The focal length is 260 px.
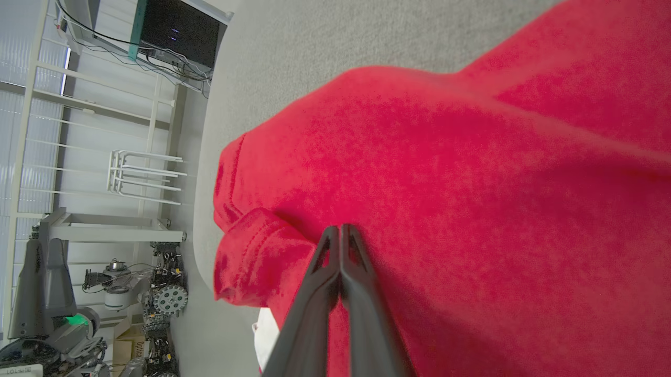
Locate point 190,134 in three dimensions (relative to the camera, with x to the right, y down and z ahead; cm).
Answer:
(-121.9, -63.9, 216.2)

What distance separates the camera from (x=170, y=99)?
7.415 feet

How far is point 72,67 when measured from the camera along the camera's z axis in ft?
6.142

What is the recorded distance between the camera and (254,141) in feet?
0.470

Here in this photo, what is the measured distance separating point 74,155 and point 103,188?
31.9 centimetres

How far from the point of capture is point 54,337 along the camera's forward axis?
201mm

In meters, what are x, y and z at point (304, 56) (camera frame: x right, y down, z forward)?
(-0.024, -0.119, 0.200)

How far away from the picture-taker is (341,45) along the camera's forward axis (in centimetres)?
16.5

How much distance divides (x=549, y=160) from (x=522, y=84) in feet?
0.082

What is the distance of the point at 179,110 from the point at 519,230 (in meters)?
2.843

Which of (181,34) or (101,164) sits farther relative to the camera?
(101,164)

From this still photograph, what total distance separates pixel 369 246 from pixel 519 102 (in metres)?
0.066

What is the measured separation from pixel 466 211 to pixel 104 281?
8.902ft

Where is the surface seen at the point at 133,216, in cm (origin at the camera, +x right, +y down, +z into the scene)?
(-184.1, 5.8, 233.2)

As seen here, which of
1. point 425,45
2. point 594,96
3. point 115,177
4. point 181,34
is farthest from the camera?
point 115,177

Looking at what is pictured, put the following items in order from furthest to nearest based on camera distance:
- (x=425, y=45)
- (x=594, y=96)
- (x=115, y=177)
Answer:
(x=115, y=177) → (x=425, y=45) → (x=594, y=96)

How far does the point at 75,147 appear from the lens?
79.08 inches

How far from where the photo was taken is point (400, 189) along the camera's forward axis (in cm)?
9.3

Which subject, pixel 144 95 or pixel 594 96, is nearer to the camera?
pixel 594 96

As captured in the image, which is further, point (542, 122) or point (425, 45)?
point (425, 45)

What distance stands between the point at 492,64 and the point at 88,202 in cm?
297.2

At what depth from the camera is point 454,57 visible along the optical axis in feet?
0.336

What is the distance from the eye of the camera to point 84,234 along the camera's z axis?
178.1cm
